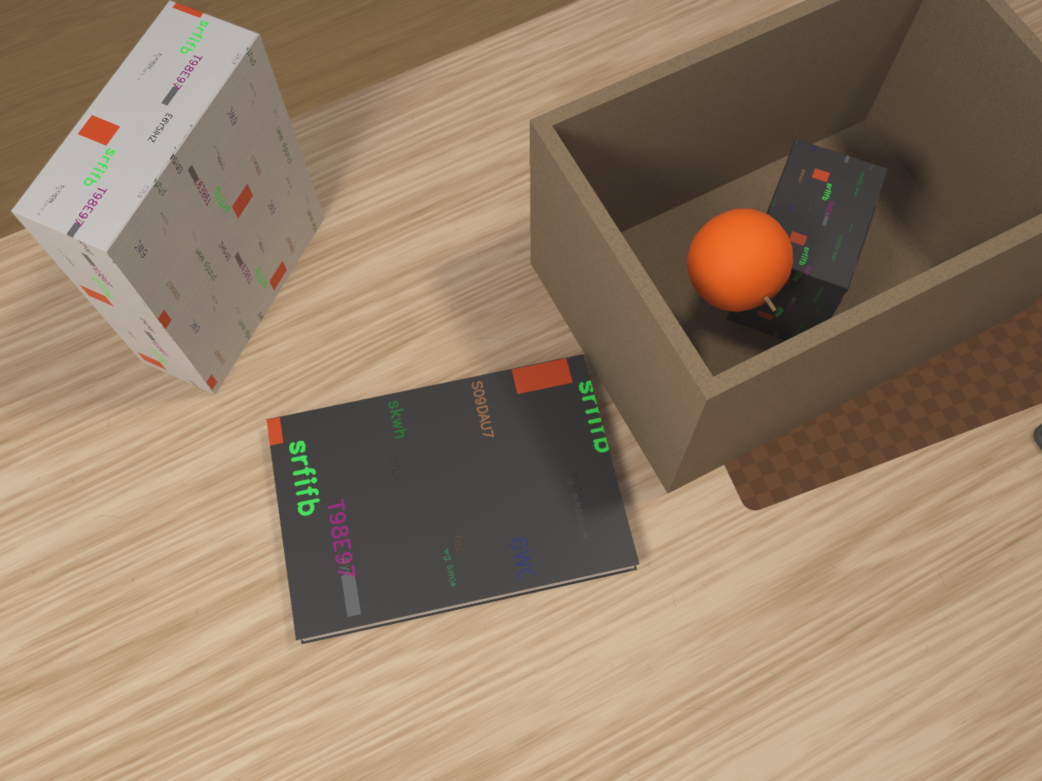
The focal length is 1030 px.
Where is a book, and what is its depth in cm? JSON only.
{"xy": [446, 498], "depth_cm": 67.5}
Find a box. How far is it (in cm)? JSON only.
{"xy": [180, 196], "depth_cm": 58.2}
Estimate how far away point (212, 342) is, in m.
0.687
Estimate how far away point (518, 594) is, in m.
0.666
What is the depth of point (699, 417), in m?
0.559
